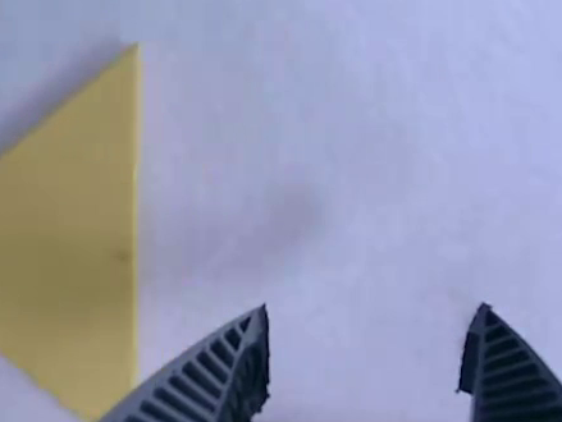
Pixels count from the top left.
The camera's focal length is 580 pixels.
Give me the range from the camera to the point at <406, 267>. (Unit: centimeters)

16.4

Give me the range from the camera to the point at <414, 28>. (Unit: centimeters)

16.7

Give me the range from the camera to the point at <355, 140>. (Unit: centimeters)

16.1

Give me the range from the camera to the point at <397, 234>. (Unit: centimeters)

16.3

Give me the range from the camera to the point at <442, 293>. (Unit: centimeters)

16.7

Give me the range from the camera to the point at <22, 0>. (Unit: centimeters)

13.8

